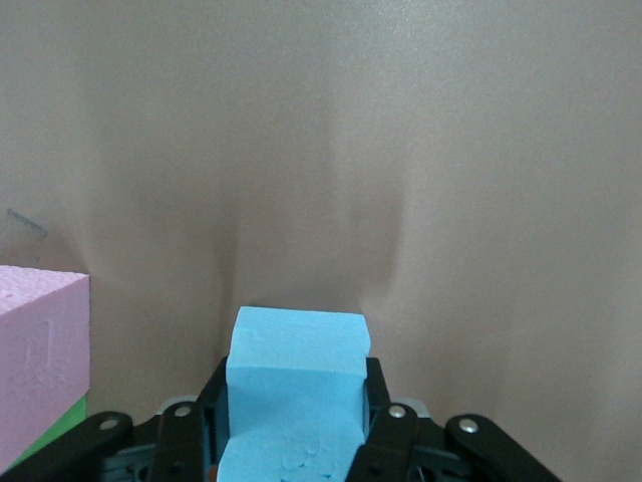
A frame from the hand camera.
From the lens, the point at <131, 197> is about 18 cm away.
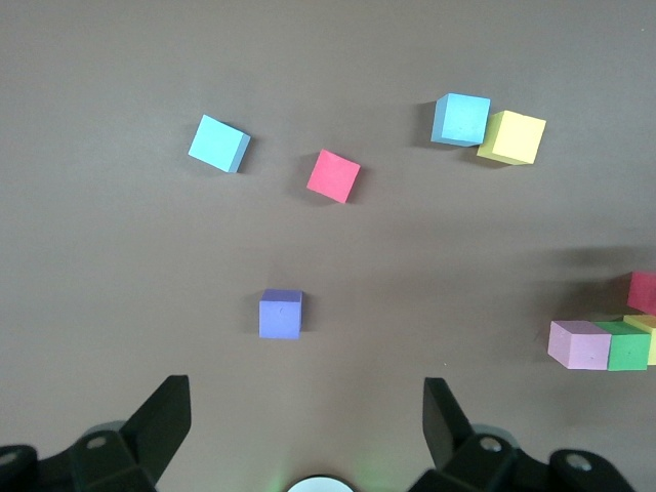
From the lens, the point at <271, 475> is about 71 cm away.
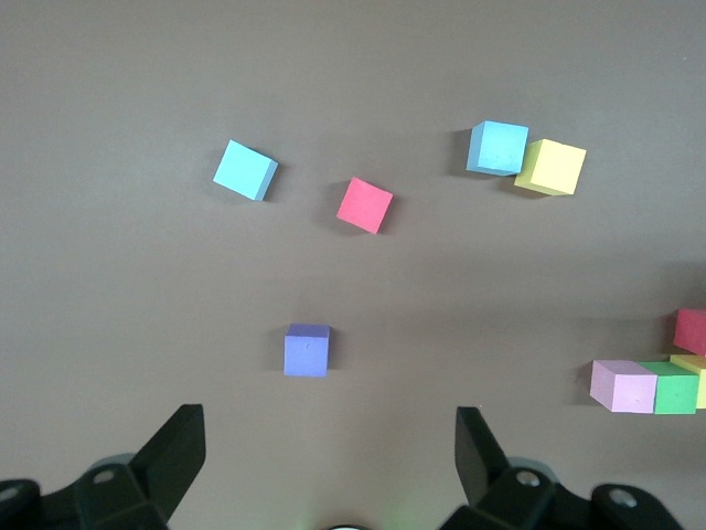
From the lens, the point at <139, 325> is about 66 cm away.
